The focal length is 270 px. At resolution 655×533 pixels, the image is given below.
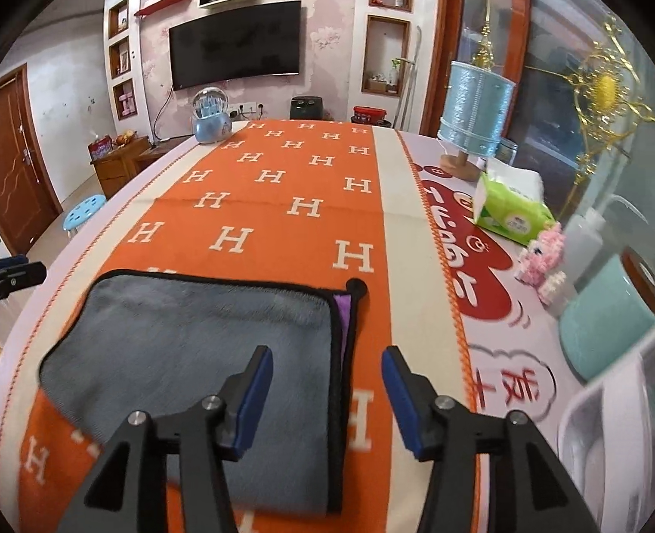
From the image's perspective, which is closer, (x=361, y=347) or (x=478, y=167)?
(x=361, y=347)

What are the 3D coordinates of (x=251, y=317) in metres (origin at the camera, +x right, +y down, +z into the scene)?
(-0.065, 0.043, 0.215)

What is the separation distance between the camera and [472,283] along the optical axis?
0.904ft

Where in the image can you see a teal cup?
[606, 327]

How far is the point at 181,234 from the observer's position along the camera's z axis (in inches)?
12.30

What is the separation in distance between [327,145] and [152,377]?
1.802ft

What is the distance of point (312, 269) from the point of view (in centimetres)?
27.6

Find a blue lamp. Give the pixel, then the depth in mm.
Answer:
(472, 111), 381 mm

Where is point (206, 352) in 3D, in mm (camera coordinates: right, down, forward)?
(-100, 69, 191)

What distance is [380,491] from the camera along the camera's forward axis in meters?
0.128

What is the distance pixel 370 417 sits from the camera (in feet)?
0.557

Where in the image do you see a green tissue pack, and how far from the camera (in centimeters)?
(511, 206), 31.6 centimeters

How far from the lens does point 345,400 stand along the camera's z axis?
171 millimetres

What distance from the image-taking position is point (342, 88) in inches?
64.14

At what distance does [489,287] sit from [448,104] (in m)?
0.398

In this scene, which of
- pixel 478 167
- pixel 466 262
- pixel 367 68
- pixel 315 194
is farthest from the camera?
pixel 367 68

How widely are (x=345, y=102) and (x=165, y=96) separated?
5.207 feet

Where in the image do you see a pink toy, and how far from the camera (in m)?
(541, 262), 0.249 m

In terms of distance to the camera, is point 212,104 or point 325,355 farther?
point 212,104

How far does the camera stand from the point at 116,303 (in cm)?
21.7

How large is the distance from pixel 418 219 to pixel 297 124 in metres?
0.525

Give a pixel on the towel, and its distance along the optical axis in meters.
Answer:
[188, 344], 0.196 meters
